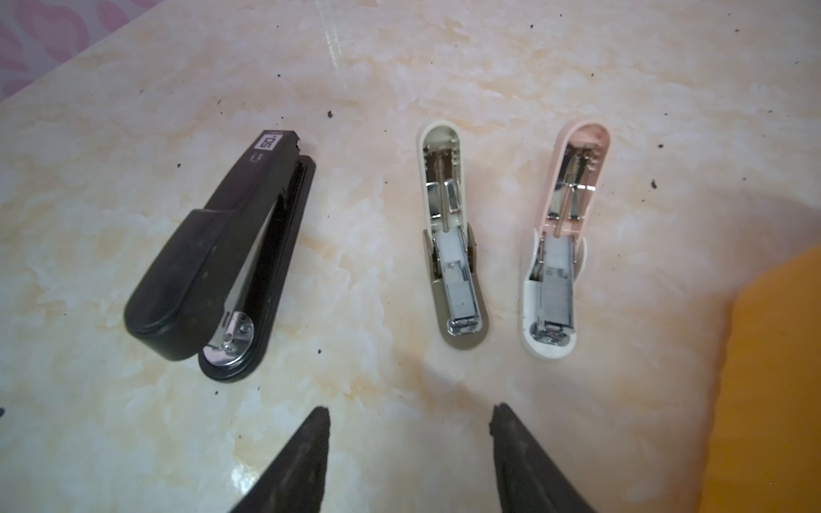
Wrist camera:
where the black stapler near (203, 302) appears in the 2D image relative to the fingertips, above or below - above
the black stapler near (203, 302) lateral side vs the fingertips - left
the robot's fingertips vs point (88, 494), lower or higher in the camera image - higher
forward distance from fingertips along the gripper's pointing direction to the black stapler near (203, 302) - 1.8 in
